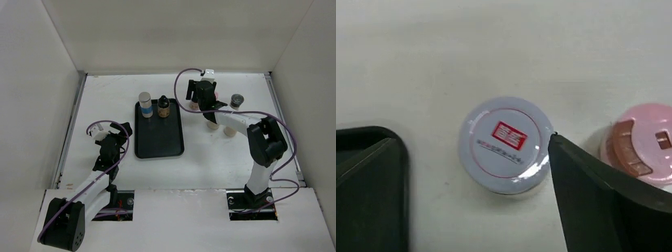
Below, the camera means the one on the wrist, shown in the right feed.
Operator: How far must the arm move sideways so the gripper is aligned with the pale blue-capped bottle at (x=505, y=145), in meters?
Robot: Right by 0.019 meters.
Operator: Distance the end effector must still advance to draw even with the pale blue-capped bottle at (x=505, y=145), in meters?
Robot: 0.026 meters.
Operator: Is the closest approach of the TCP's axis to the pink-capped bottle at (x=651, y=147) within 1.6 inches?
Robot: No.
